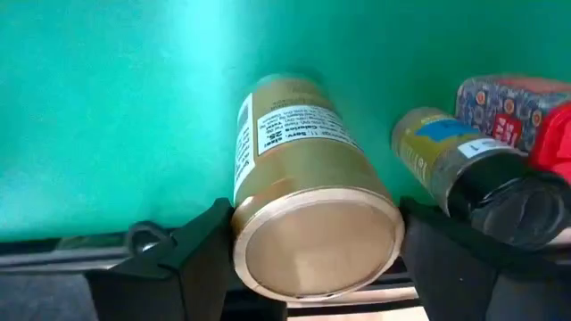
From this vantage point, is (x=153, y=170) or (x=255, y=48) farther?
(x=153, y=170)

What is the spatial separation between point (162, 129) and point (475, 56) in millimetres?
225

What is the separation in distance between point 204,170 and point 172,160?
2.6 centimetres

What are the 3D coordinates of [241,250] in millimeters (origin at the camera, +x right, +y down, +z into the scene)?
(-15, 27, 90)

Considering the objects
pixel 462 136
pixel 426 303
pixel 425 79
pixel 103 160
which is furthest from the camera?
pixel 103 160

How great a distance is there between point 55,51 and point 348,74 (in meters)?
0.19

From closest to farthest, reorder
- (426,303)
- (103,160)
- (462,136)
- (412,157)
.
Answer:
(426,303) → (462,136) → (412,157) → (103,160)

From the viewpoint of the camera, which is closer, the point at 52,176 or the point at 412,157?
the point at 412,157

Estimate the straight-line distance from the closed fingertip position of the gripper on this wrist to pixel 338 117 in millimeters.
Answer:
50

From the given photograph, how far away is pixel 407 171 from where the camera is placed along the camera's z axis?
23.5 centimetres

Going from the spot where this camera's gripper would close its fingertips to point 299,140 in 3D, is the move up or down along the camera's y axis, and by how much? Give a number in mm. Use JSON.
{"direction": "up", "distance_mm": 27}

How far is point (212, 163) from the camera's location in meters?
0.23

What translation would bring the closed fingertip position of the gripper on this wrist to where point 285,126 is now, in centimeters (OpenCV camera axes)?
(-1.1, -3.3, 0.4)

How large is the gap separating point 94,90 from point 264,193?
0.18 metres

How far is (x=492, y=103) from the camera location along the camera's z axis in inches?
6.74

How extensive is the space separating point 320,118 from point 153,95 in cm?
13.6

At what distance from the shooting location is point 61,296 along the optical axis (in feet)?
0.12

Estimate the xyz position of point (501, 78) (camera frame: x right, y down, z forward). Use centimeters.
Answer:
(13.8, -5.5, 18.5)

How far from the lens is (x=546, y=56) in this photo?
19.6 cm

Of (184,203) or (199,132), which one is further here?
(184,203)

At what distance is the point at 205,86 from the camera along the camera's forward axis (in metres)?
0.20

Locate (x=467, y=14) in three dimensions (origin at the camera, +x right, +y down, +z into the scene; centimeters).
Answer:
(11.4, -9.5, 18.2)

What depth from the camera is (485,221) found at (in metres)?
0.12

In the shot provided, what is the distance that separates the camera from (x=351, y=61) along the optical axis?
19.4 cm

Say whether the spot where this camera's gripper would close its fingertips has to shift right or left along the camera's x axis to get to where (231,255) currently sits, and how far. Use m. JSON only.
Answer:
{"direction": "left", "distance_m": 0.028}

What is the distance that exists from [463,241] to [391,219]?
0.02m

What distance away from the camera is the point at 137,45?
18.5 cm
